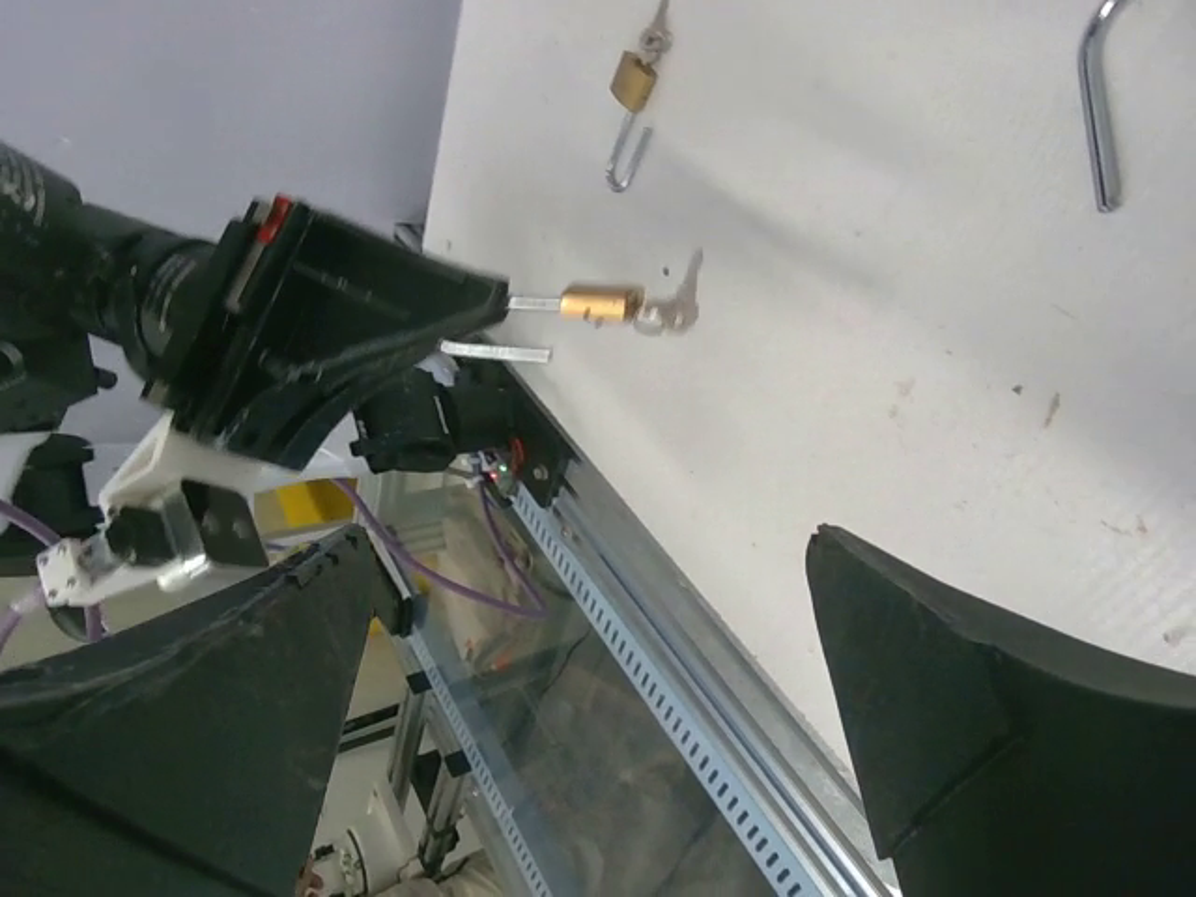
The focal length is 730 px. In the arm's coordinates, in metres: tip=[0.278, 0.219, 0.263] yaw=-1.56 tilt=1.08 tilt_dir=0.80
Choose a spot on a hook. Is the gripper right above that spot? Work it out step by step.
Hook: at (1097, 122)
Where the gripper would land: (1083, 421)
Error right in the picture ≈ -0.009 m
Error up in the picture ≈ 0.116 m
Picture right, in the arm's axes = (cos(yaw), sin(yaw)) = (cos(-1.56), sin(-1.56)) = (0.011, -1.000)
Picture up, in the arm's axes = (-sin(yaw), cos(yaw)) = (1.000, 0.011)
Move = error right × picture right + error up × picture up = -0.009 × (0.011, -1.000) + 0.116 × (1.000, 0.011) = (0.116, 0.010) m
Target = tip + move = (0.278, 0.219) + (0.116, 0.010) = (0.394, 0.229) m
Distance to move = √(0.116² + 0.010²) = 0.116 m
Lined up (within 0.02 m)? 0.116 ≥ 0.02, so no
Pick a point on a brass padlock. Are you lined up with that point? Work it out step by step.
Brass padlock: at (632, 85)
Where the gripper would land: (1083, 421)
Error right in the picture ≈ -0.279 m
Error up in the picture ≈ 0.183 m
Picture right, in the arm's axes = (cos(yaw), sin(yaw)) = (cos(-1.56), sin(-1.56)) = (0.011, -1.000)
Picture up, in the arm's axes = (-sin(yaw), cos(yaw)) = (1.000, 0.011)
Move = error right × picture right + error up × picture up = -0.279 × (0.011, -1.000) + 0.183 × (1.000, 0.011) = (0.180, 0.281) m
Target = tip + move = (0.278, 0.219) + (0.180, 0.281) = (0.458, 0.500) m
Distance to move = √(0.180² + 0.281²) = 0.334 m
Lined up (within 0.02 m)? 0.334 ≥ 0.02, so no
